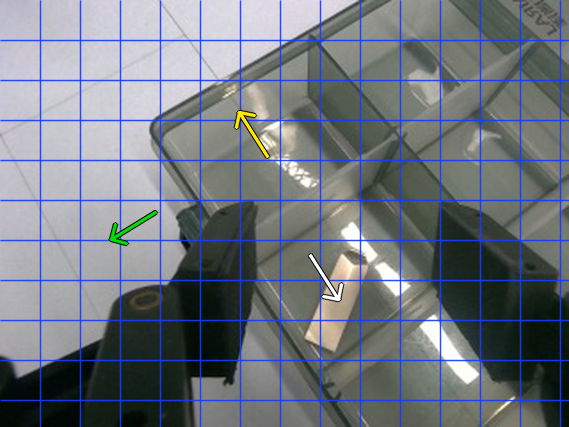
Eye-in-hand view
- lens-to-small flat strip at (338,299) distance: 141 mm
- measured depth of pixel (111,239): 158 mm
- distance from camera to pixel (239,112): 168 mm
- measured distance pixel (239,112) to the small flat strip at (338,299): 89 mm
